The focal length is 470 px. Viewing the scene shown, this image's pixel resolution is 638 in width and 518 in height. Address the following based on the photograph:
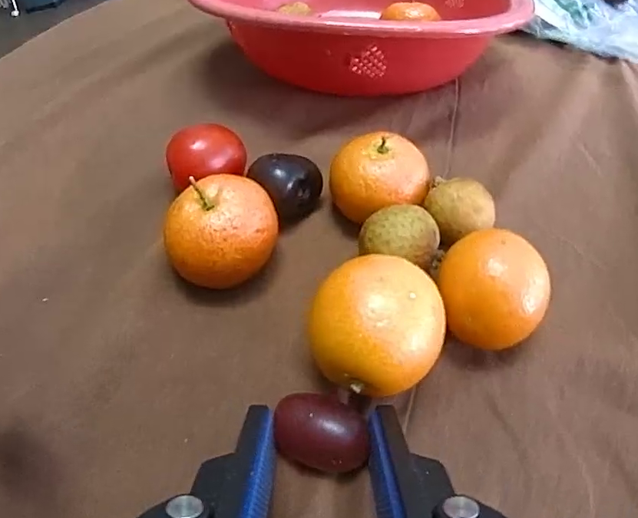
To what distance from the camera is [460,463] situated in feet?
0.361

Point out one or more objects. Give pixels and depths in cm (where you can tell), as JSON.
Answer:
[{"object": "red basin", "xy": [362, 65], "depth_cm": 19.0}, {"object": "dark plum", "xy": [289, 183], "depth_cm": 15.3}, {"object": "darker red grape", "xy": [322, 432], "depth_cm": 10.3}, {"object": "large orange", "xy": [375, 324], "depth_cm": 10.3}, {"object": "tomato", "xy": [206, 152], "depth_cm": 15.2}, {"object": "clear plastic bag", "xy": [633, 13]}]

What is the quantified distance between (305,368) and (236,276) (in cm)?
3.4

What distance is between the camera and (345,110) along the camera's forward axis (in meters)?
0.213

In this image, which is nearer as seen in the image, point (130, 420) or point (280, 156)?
point (130, 420)

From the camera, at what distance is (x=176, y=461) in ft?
0.362

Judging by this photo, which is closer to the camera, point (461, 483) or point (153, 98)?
point (461, 483)

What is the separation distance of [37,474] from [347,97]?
20.2 cm

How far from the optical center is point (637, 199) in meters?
0.176

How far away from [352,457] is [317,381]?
0.090ft

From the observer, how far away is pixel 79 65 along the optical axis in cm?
26.8

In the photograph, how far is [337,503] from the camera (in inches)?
4.13

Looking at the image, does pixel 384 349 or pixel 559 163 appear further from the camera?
pixel 559 163

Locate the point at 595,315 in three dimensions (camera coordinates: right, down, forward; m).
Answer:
(0.093, 0.017, 0.138)

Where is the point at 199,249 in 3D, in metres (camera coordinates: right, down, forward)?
(-0.034, -0.003, 0.130)

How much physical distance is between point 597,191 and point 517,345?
0.095m

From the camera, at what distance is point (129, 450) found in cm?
11.2

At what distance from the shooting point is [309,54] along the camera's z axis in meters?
0.189
